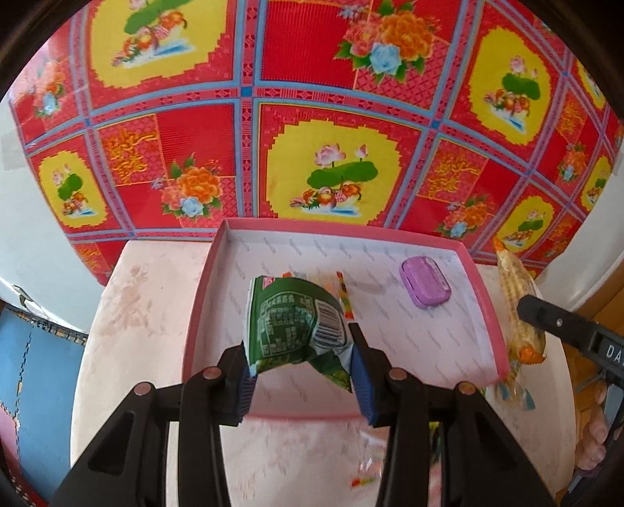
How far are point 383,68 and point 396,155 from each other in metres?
0.076

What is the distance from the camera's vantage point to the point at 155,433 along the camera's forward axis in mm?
50

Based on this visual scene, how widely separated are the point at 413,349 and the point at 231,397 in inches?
7.05

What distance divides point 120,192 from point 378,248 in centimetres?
28.4

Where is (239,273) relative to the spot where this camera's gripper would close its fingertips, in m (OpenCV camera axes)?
(-0.059, -0.028, 0.090)

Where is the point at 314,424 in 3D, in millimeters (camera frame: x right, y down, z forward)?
(9, 117, 148)

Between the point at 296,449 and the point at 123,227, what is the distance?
11.16 inches

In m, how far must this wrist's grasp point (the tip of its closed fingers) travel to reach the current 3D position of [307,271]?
0.105

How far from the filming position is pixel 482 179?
7.18 inches

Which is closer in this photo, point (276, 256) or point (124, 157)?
point (124, 157)

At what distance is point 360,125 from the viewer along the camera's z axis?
0.510 ft

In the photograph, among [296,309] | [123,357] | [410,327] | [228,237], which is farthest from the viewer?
[228,237]

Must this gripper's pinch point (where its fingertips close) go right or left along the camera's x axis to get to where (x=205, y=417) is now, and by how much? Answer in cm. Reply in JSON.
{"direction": "left", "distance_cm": 2.8}

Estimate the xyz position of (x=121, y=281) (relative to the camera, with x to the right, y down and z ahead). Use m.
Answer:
(-0.187, 0.017, 0.195)

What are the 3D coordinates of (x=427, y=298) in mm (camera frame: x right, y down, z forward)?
(122, 32, 210)

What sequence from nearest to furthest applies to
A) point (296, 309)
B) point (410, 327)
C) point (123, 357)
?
point (296, 309) → point (123, 357) → point (410, 327)

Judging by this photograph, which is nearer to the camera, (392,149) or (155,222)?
(392,149)

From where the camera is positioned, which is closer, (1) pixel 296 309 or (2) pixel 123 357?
(1) pixel 296 309

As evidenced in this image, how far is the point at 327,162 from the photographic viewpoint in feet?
0.598

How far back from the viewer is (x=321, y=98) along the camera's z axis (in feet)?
0.454

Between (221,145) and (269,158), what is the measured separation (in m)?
0.041

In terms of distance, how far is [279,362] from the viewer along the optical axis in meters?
0.084

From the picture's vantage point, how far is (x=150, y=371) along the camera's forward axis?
15.1cm

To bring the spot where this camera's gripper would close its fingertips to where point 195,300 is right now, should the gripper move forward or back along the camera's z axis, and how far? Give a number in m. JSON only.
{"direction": "forward", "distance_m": 0.033}

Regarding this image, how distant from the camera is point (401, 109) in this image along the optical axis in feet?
0.462

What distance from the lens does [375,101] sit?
5.45 inches

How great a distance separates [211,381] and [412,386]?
0.069 m
